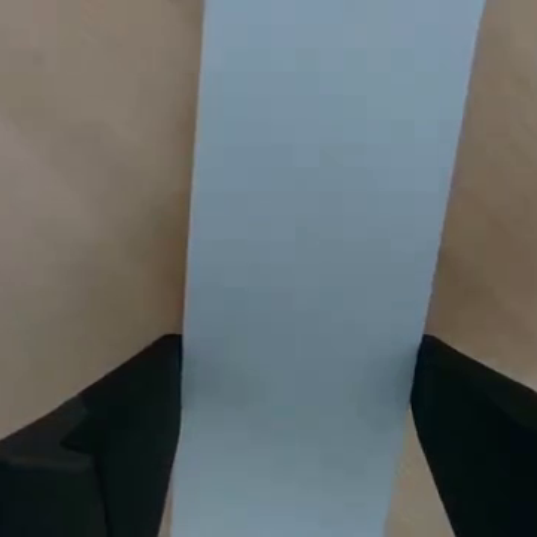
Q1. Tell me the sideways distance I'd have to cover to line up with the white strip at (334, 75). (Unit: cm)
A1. 0.3 cm right.

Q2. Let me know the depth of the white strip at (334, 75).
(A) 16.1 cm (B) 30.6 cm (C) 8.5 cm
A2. C

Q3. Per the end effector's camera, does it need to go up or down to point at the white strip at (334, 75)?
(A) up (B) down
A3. A

